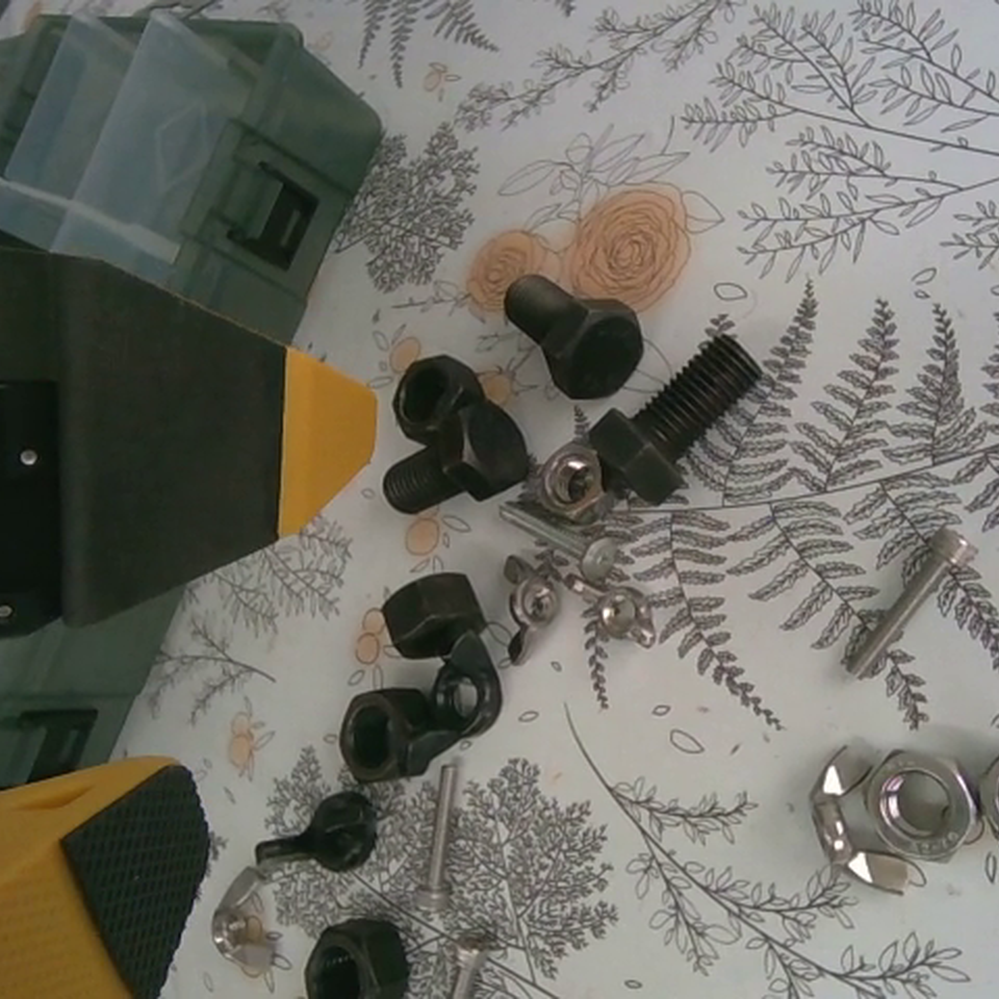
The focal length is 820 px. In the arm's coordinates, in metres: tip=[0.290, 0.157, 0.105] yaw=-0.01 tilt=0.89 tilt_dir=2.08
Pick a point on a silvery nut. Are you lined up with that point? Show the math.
Silvery nut: pixel (871, 837)
Going straight down, the gripper lands at: (828, 768)
Gap right in the image ≈ 0.007 m
Gap up in the image ≈ -0.013 m
Image right, in the arm's axes = (cos(yaw), sin(yaw)) = (cos(-0.01), sin(-0.01)) = (1.000, -0.010)
Image up, in the arm's axes = (-sin(yaw), cos(yaw)) = (0.010, 1.000)
Move = gap right · image right + gap up · image up = 0.007 · (1.000, -0.010) + (-0.013) · (0.010, 1.000) = (0.007, -0.013) m
Target = tip + move = (0.290, 0.157) + (0.007, -0.013) = (0.297, 0.144) m
Distance to move = √(0.007² + (-0.013)²) = 0.015 m
Lined up (within 0.02 m)? 0.015 < 0.02, so yes
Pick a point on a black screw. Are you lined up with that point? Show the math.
Black screw: pixel (592, 344)
Going straight down, the gripper lands at: (828, 768)
Gap right in the image ≈ -0.044 m
Gap up in the image ≈ 0.098 m
Image right, in the arm's axes = (cos(yaw), sin(yaw)) = (cos(-0.01), sin(-0.01)) = (1.000, -0.010)
Image up, in the arm's axes = (-sin(yaw), cos(yaw)) = (0.010, 1.000)
Move = gap right · image right + gap up · image up = -0.044 · (1.000, -0.010) + 0.098 · (0.010, 1.000) = (-0.043, 0.098) m
Target = tip + move = (0.290, 0.157) + (-0.043, 0.098) = (0.247, 0.255) m
Distance to move = √((-0.043)² + 0.098²) = 0.107 m
Lined up (within 0.02 m)? 0.107 ≥ 0.02, so no
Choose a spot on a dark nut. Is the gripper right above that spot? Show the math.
Dark nut: pixel (440, 386)
Going straight down, the gripper lands at: (828, 768)
Gap right in the image ≈ -0.100 m
Gap up in the image ≈ 0.103 m
Image right, in the arm's axes = (cos(yaw), sin(yaw)) = (cos(-0.01), sin(-0.01)) = (1.000, -0.010)
Image up, in the arm's axes = (-sin(yaw), cos(yaw)) = (0.010, 1.000)
Move = gap right · image right + gap up · image up = -0.100 · (1.000, -0.010) + 0.103 · (0.010, 1.000) = (-0.099, 0.104) m
Target = tip + move = (0.290, 0.157) + (-0.099, 0.104) = (0.191, 0.261) m
Distance to move = √((-0.099)² + 0.104²) = 0.144 m
Lined up (within 0.02 m)? 0.144 ≥ 0.02, so no
